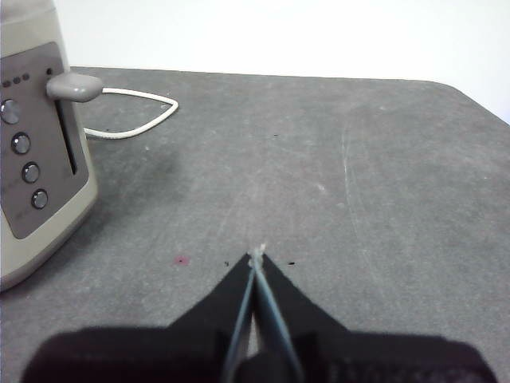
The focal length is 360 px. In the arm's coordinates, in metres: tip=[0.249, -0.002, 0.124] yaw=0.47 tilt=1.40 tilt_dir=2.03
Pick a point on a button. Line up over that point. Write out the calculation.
Button: pixel (9, 108)
Going straight down, the gripper lands: below the image
Gap right in the image ~ -0.146 m
Gap up in the image ~ 0.102 m
Image right, in the arm's axes = (cos(yaw), sin(yaw)) = (cos(0.47), sin(0.47)) = (0.892, 0.453)
Image up, in the arm's axes = (-sin(yaw), cos(yaw)) = (-0.453, 0.892)
Move = gap right * image right + gap up * image up = -0.146 * (0.892, 0.453) + 0.102 * (-0.453, 0.892) = (-0.176, 0.025) m
Target = tip + move = (0.249, -0.002) + (-0.176, 0.025) = (0.073, 0.023) m
Length of the move = sqrt((-0.176)**2 + 0.025**2) = 0.178 m
Lined up already (within 0.02 m)? 0.178 >= 0.02, so no
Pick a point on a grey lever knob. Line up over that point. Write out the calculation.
Grey lever knob: pixel (72, 87)
Going straight down, the gripper lands: below the image
Gap right in the image ~ -0.122 m
Gap up in the image ~ 0.131 m
Image right, in the arm's axes = (cos(yaw), sin(yaw)) = (cos(0.47), sin(0.47)) = (0.892, 0.453)
Image up, in the arm's axes = (-sin(yaw), cos(yaw)) = (-0.453, 0.892)
Move = gap right * image right + gap up * image up = -0.122 * (0.892, 0.453) + 0.131 * (-0.453, 0.892) = (-0.168, 0.062) m
Target = tip + move = (0.249, -0.002) + (-0.168, 0.062) = (0.081, 0.060) m
Length of the move = sqrt((-0.168)**2 + 0.062**2) = 0.179 m
Lined up already (within 0.02 m)? 0.179 >= 0.02, so no
